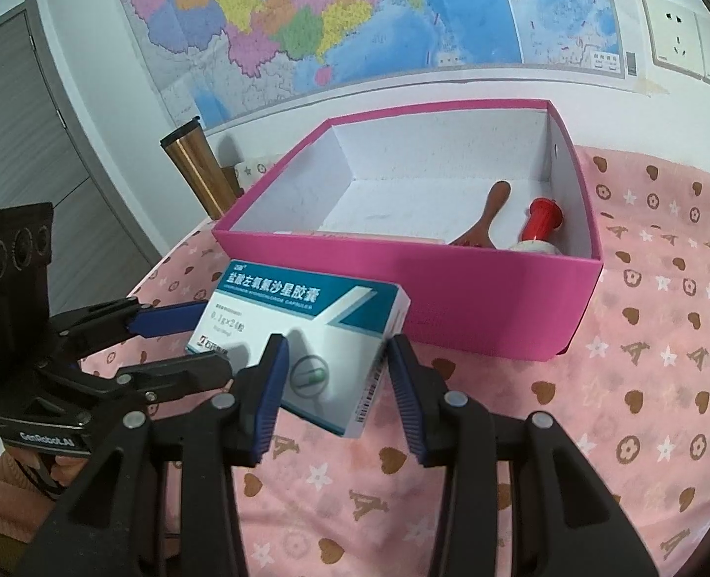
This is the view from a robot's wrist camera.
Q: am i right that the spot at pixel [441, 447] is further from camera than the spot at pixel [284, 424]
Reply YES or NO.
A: NO
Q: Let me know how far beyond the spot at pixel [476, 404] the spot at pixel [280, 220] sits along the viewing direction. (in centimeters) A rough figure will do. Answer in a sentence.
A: The spot at pixel [280, 220] is farther by 25 centimeters.
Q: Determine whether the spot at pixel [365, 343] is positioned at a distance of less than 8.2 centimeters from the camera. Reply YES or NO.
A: NO
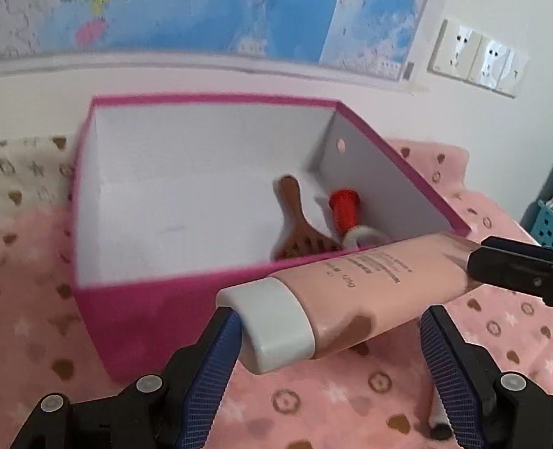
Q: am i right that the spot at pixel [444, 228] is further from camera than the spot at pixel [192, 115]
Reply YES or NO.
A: NO
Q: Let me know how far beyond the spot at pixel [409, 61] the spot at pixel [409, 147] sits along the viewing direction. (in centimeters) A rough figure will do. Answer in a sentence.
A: The spot at pixel [409, 147] is farther by 7 centimeters.
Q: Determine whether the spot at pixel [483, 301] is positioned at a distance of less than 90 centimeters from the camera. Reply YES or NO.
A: YES
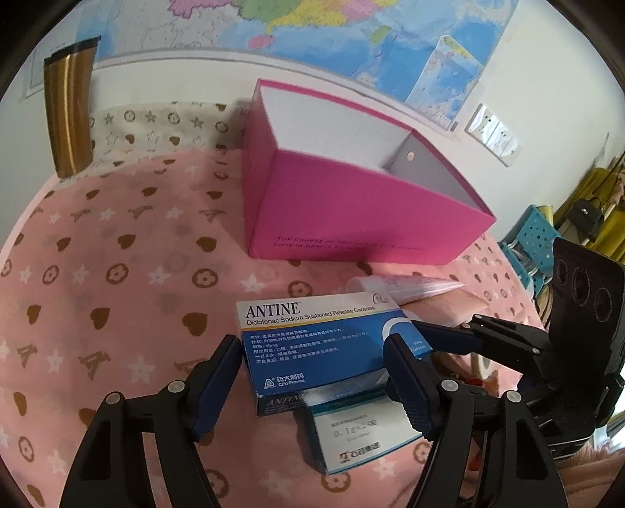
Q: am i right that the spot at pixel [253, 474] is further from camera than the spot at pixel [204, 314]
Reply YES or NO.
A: NO
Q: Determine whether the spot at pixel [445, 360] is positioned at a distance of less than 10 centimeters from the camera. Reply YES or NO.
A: NO
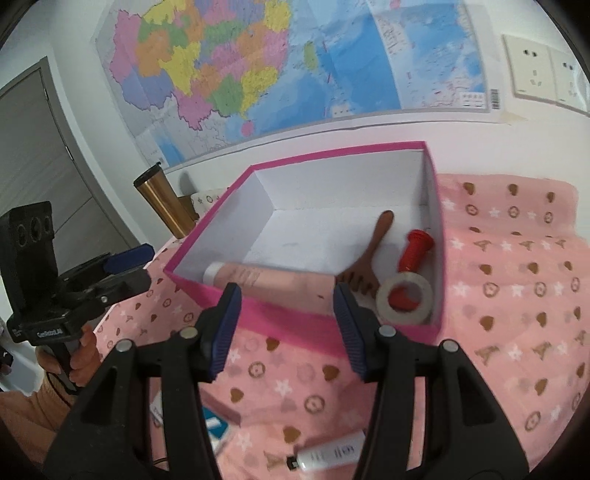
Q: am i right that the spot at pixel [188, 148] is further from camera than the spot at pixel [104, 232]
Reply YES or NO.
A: NO
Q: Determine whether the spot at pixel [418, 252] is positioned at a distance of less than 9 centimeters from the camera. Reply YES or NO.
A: NO
